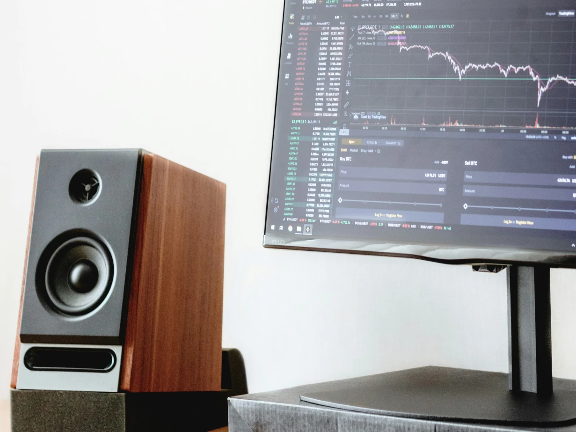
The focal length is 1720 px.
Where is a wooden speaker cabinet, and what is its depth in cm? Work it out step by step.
Location: (122, 276)
Opposite edges: (115, 391), (126, 150)
Apparent span = √((126 - 115)² + (391 - 150)²) = 241 px
Real span ≈ 30.7 cm
Distance = focal length · real span / apparent span = 1720 · 30.7 / 241 = 219.1 cm
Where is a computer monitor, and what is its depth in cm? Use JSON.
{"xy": [479, 106], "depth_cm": 204.9}
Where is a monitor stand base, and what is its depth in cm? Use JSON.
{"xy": [470, 396], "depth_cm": 195.4}
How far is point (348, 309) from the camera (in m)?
2.412
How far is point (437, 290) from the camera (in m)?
2.352
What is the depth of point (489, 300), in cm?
231.1
